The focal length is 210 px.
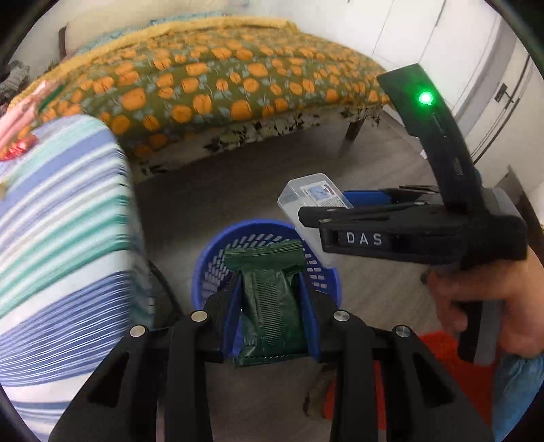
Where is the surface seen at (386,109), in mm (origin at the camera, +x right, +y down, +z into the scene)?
(951, -983, 1334)

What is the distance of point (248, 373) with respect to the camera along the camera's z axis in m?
0.459

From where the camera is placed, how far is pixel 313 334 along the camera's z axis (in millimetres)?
73

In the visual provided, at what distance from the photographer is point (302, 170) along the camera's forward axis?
845 mm

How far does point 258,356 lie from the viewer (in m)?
0.093

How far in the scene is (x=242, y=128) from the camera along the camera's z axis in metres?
0.562

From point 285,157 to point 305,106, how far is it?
376mm

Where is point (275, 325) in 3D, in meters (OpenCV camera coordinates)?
(0.002, 0.051, 0.100)

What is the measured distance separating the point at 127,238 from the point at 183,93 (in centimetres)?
36.5

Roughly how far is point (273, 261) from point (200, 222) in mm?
569

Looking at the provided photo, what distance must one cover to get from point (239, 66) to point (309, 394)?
2.892ft

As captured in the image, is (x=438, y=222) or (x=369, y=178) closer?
(x=438, y=222)

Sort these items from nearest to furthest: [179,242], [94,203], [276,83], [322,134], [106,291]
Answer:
[106,291] → [94,203] → [276,83] → [179,242] → [322,134]

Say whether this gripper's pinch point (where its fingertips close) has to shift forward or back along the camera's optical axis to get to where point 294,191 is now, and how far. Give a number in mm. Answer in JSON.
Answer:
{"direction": "forward", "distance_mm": 66}

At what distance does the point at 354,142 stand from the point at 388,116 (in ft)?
2.316

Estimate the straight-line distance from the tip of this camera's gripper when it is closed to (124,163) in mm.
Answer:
174

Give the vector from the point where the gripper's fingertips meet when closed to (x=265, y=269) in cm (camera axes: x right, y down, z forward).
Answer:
(-0.4, -1.1, -1.0)

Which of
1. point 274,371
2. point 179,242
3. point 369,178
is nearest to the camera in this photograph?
point 274,371

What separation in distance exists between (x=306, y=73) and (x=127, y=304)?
630 millimetres

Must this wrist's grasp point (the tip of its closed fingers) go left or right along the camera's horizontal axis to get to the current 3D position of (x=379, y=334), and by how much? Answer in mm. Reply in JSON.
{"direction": "right", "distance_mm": 44}

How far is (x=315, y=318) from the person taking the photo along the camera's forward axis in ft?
0.254

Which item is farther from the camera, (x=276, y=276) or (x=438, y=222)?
(x=276, y=276)

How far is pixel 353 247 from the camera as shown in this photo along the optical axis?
108mm

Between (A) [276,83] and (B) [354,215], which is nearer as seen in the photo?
(B) [354,215]

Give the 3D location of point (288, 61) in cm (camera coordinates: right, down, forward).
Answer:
(4.6, -46.3, 44.5)

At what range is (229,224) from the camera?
66.0 centimetres

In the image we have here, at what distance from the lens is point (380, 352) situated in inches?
2.43
